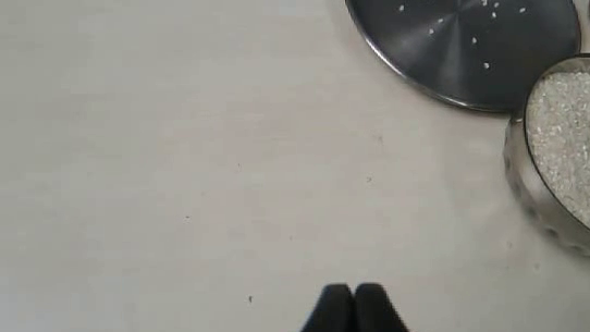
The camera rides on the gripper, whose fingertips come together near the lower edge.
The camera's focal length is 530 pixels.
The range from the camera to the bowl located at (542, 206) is 12.6in.
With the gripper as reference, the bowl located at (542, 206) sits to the right.
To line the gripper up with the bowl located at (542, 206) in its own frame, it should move 4.5in right and 2.1in down.
